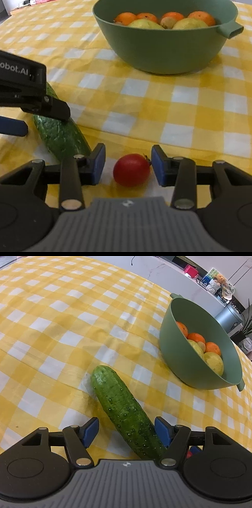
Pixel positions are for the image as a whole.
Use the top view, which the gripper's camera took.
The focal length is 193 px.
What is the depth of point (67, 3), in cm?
52.2
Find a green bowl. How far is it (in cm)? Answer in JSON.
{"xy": [164, 54], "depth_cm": 19.4}
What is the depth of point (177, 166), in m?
0.098
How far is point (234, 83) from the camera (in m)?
0.217
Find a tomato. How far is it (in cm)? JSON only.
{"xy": [131, 173], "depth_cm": 12.8}
